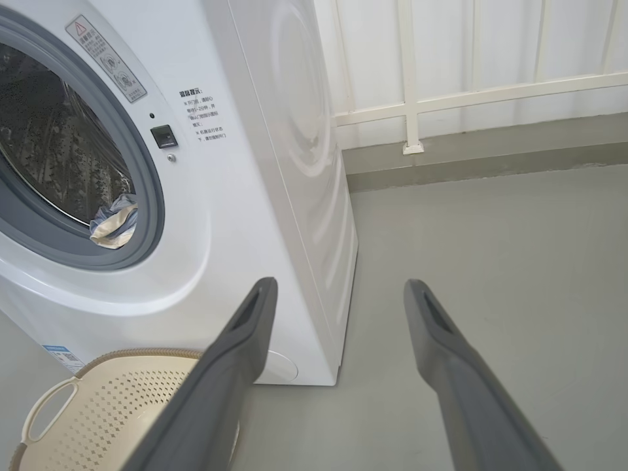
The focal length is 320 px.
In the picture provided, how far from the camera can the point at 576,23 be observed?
2.699 feet

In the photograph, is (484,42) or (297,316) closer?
(297,316)

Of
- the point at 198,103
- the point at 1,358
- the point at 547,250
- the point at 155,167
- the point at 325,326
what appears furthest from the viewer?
the point at 1,358

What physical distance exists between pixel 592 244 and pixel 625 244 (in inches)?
2.41

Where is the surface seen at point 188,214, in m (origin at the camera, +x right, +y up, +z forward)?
(-0.151, 0.025, 0.389)

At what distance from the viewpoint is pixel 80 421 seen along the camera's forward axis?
53.0 cm

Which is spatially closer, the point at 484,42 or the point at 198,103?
the point at 198,103

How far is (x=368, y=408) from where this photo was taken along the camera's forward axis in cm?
49.6

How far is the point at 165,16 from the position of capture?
25.5 cm

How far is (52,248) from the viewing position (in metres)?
0.48

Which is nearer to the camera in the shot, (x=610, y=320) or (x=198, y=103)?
(x=198, y=103)

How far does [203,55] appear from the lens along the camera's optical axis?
0.871 ft

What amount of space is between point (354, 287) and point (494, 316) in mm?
290

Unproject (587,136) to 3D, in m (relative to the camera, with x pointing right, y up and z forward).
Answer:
(0.827, 0.301, 0.903)

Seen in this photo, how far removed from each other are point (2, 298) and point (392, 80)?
42.52 inches

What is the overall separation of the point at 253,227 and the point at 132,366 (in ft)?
1.33

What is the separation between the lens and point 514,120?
3.474ft

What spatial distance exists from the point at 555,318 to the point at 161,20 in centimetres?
69.4

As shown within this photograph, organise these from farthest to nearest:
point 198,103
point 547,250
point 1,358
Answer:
point 1,358 → point 547,250 → point 198,103

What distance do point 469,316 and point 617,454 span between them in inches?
10.74

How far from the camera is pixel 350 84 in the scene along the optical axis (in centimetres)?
102.0

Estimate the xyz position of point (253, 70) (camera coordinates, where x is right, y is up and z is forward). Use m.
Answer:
(-0.060, 0.163, 0.316)

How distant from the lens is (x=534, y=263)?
0.65m
